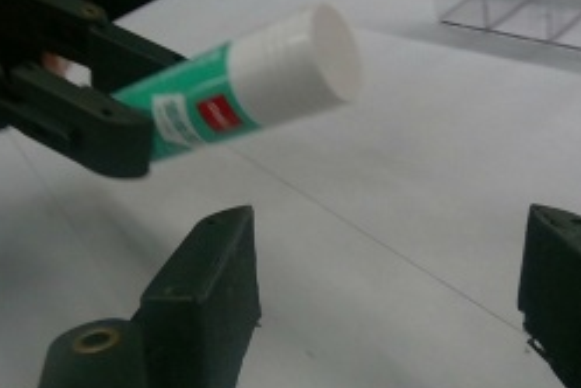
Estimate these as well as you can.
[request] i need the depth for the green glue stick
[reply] It's roughly 0.129 meters from the lens.
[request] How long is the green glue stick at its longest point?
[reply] Looks like 0.061 meters.
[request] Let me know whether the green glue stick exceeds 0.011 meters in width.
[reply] Yes
